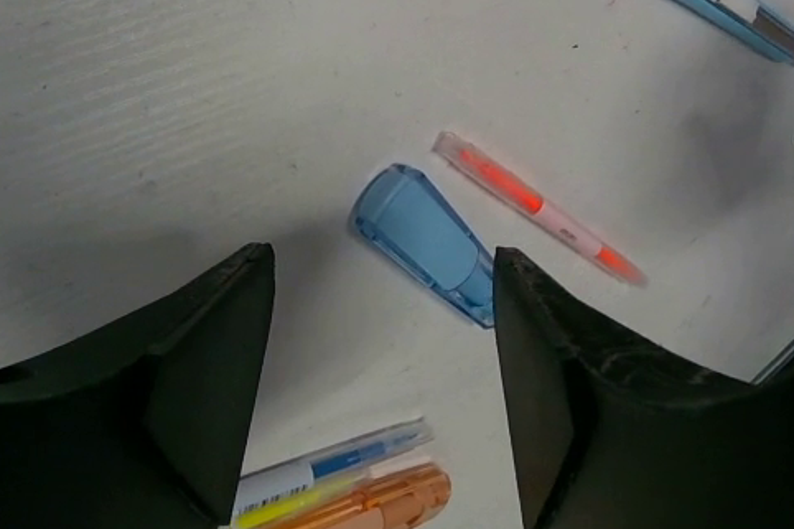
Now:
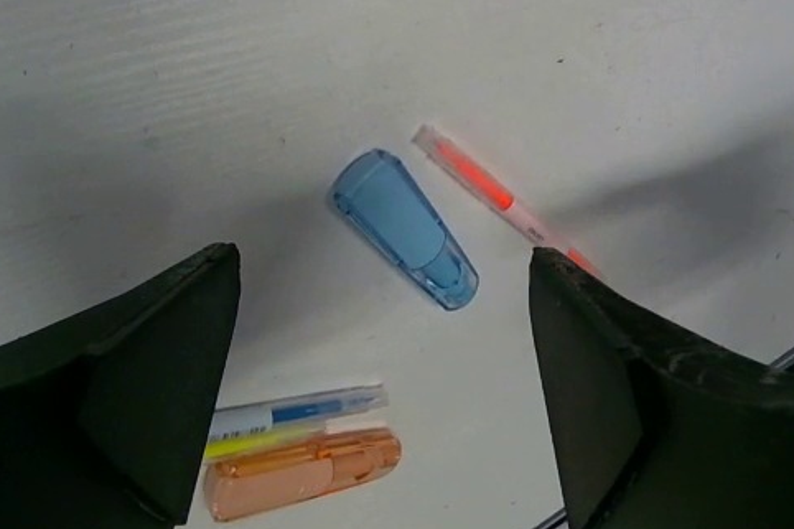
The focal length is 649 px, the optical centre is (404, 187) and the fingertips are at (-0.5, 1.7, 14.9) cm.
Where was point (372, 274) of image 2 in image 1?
[404, 300]
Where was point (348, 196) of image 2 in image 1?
[372, 220]
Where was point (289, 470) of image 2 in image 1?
[336, 527]
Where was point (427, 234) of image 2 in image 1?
[459, 250]
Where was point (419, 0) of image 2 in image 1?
out of view
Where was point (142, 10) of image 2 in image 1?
[122, 37]
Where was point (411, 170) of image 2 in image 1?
[435, 183]
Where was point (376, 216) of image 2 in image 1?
[403, 238]
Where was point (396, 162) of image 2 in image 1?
[419, 176]
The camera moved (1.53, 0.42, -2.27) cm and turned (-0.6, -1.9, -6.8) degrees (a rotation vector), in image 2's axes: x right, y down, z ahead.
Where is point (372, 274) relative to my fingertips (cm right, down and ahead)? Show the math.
In image 1: (404, 300)
Lens distortion: small
With the camera's turn undone = (404, 300) rotated by (0.6, 1.9, 6.8) degrees = (412, 294)
Disparity in x = 412 - 372 = 40 px
Pixels from centre = 412 - 404 = 8 px
Depth = (focal length · move right - pixels from centre · move ahead) / disparity = (649 · 1.53 - 8 · (-2.27)) / 40 = (992.97 - (-18.16)) / 40 = 1011.13 / 40 = 25.3 cm
Right of the camera = (x - centre x) · depth / focal length = (372 - 404) · 25.3 / 649 = -1.2 cm
Down from the camera = (y - centre y) · depth / focal length = (274 - 187) · 25.3 / 649 = 3.4 cm
Offset = (right, down, depth) - fingertips = (-1.2, 3.4, 25.3) - (-0.5, 1.7, 14.9) = (-0.7, 1.7, 10.4) cm
Is that point where the fingertips would close? no
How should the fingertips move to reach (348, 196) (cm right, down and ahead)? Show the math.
In image 1: (372, 220)
Lens distortion: small
With the camera's turn undone = (372, 220) rotated by (0.6, 1.9, 6.8) degrees = (390, 210)
Disparity in x = 390 - 348 = 42 px
Pixels from centre = 390 - 404 = -14 px
Depth = (focal length · move right - pixels from centre · move ahead) / disparity = (649 · 1.53 - (-14) · (-2.27)) / 42 = (992.97 - 31.78) / 42 = 961.19 / 42 = 22.9 cm
Right of the camera = (x - centre x) · depth / focal length = (348 - 404) · 22.9 / 649 = -2.0 cm
Down from the camera = (y - centre y) · depth / focal length = (196 - 187) · 22.9 / 649 = 0.3 cm
Offset = (right, down, depth) - fingertips = (-2.0, 0.3, 22.9) - (-0.5, 1.7, 14.9) = (-1.5, -1.4, 8.0) cm
Is that point where the fingertips would close? no
